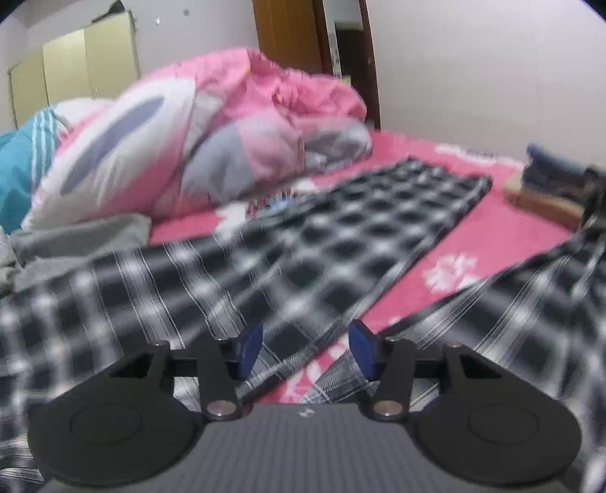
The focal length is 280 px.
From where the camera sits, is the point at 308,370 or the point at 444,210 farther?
the point at 444,210

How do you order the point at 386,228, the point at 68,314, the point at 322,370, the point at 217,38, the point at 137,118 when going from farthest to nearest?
the point at 217,38
the point at 137,118
the point at 386,228
the point at 68,314
the point at 322,370

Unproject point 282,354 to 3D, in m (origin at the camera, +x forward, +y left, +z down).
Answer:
(0.203, 0.016, 0.069)

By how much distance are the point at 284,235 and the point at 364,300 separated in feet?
0.523

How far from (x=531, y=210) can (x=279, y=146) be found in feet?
1.469

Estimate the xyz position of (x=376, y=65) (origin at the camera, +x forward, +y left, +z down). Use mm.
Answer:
(1689, -535, -1442)

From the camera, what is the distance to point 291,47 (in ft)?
6.511

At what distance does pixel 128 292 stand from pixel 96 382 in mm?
234

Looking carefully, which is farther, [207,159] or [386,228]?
[207,159]

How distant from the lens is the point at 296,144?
0.515 metres

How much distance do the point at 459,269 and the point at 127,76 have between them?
2.277m

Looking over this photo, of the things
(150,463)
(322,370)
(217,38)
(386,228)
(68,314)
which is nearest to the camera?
(150,463)

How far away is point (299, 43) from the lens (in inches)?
80.06

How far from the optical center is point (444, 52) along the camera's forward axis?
1136 millimetres

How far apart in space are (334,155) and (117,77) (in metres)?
1.938

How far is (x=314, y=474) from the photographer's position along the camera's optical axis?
41 mm

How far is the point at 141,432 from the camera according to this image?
4.5 cm

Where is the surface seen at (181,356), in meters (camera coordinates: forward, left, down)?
(0.087, 0.042, 0.033)

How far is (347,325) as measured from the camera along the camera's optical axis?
0.217 m

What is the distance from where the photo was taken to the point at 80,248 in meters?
0.346

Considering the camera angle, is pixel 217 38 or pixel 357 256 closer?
pixel 357 256

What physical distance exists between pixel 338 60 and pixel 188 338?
317.0 cm

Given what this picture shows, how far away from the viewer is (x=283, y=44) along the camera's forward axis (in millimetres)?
1920
